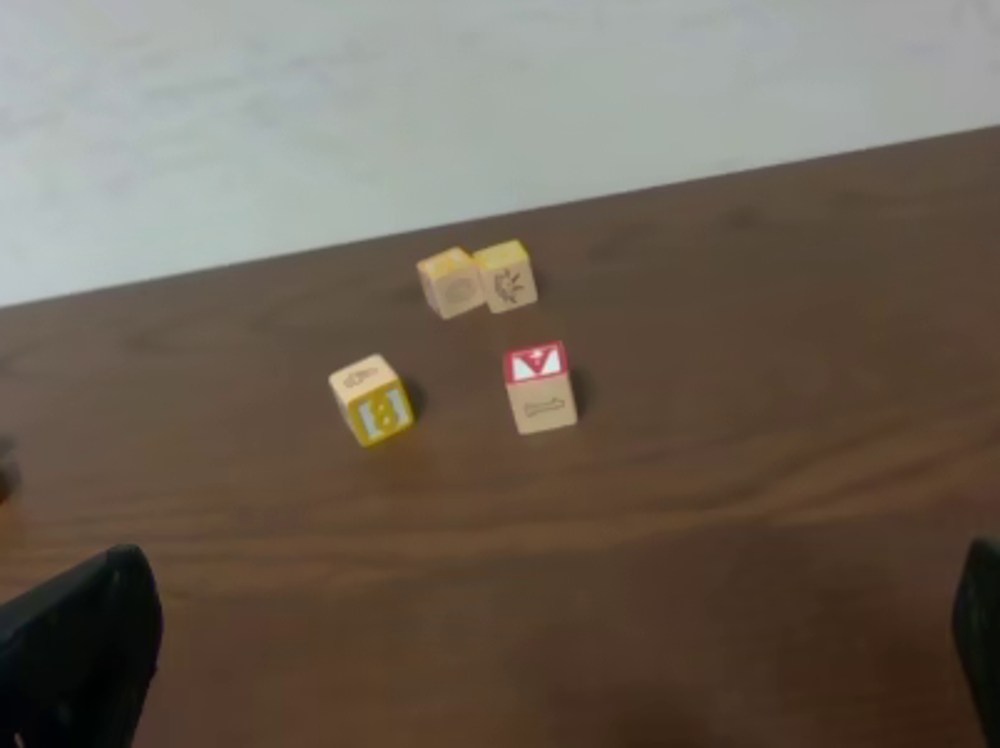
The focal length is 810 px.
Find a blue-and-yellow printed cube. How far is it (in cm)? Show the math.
Position in the image: (366, 386)
Edge pixels: (354, 364), (390, 435)
Size in the image = sqrt((390 - 354)^2 + (435 - 364)^2) = 80 px
Real size: about 4.0 cm
Depth = focal length * real size / size in the image = 810 * 4.0 / 80 = 40.5 cm
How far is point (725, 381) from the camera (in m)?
0.388
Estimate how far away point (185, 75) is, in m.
0.565
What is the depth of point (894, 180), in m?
0.529
